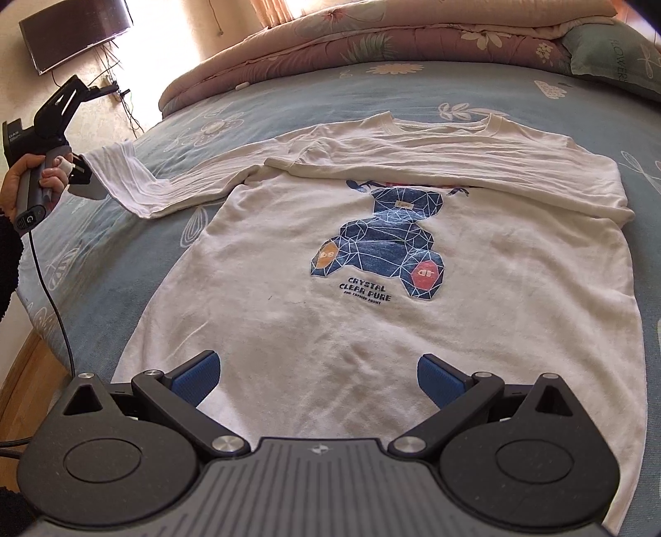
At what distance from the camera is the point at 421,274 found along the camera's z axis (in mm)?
212

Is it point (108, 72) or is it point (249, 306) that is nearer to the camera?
point (249, 306)

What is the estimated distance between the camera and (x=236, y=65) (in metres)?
0.96

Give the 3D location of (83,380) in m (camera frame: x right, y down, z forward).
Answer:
(-0.072, 0.029, 0.070)

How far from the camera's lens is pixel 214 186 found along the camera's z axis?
387 mm

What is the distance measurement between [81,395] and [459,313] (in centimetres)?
19.9

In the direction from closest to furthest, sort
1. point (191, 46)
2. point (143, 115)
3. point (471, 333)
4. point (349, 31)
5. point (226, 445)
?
point (226, 445)
point (471, 333)
point (349, 31)
point (143, 115)
point (191, 46)

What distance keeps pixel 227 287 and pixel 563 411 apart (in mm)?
250

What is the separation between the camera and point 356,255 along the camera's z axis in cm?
23.6

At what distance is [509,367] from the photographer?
15.1 centimetres

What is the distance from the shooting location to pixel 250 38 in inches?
34.03

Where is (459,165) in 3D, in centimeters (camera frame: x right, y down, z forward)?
(14.3, -12.1, 27.6)

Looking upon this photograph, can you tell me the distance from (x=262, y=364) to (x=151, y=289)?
0.576ft

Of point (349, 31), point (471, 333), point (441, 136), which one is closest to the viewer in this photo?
point (471, 333)

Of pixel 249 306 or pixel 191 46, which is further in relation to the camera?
pixel 191 46

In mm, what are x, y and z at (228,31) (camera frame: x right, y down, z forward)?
(-792, -2178, 1899)

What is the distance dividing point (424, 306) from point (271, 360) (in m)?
0.11

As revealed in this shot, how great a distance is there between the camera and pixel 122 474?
41mm

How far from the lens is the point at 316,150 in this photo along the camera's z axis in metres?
0.37

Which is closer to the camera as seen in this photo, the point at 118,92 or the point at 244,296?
the point at 244,296

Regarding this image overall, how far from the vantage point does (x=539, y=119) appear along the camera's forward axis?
1.068 feet

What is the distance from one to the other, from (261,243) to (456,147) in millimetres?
244

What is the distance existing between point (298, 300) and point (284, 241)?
75 millimetres
